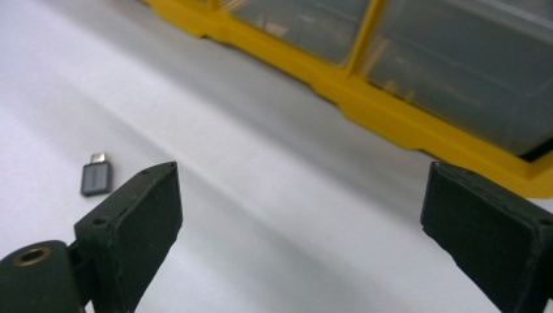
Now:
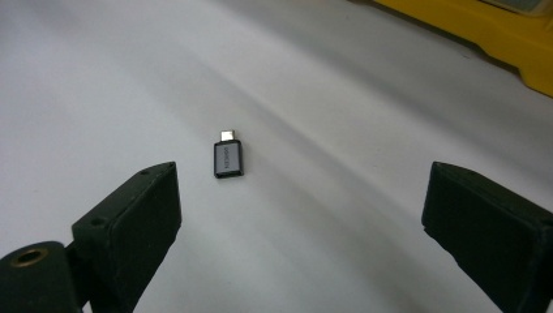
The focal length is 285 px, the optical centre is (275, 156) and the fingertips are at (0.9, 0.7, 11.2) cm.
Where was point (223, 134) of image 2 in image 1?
[94, 157]
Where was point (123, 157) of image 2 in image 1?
out of view
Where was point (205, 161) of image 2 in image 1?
[73, 181]
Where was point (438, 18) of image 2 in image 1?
[280, 63]
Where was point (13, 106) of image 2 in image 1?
out of view
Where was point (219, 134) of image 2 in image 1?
[90, 157]
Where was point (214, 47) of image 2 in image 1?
[93, 78]
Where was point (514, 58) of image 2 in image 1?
[333, 96]
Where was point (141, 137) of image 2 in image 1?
[3, 162]
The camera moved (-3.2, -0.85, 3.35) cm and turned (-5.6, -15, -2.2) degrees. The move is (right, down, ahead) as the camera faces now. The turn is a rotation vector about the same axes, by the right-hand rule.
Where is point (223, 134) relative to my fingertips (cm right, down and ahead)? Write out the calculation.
Same point in image 1: (94, 157)
Lens distortion: small, but the shift is too small to rely on once the turn is undone
Depth by eye ~ 15.4 cm
Right of the camera = (x - centre x) * depth / focal length = (223 - 275) * 15.4 / 285 = -2.8 cm
Down from the camera = (y - centre y) * depth / focal length = (134 - 156) * 15.4 / 285 = -1.2 cm
Offset = (right, down, depth) - fingertips = (-2.8, -1.2, 15.4) - (0.9, 0.7, 11.2) = (-3.7, -1.9, 4.2) cm
Is that point where the fingertips would close? no
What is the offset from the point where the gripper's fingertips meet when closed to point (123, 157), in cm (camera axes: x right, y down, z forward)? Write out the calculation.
Same point in image 1: out of view, so can't triangulate
Depth by eye ~ 15.7 cm
Right of the camera = (x - centre x) * depth / focal length = (123 - 275) * 15.7 / 285 = -8.4 cm
Down from the camera = (y - centre y) * depth / focal length = (157 - 156) * 15.7 / 285 = 0.1 cm
Offset = (right, down, depth) - fingertips = (-8.4, 0.1, 15.7) - (0.9, 0.7, 11.2) = (-9.3, -0.6, 4.5) cm
Is that point where the fingertips would close? no
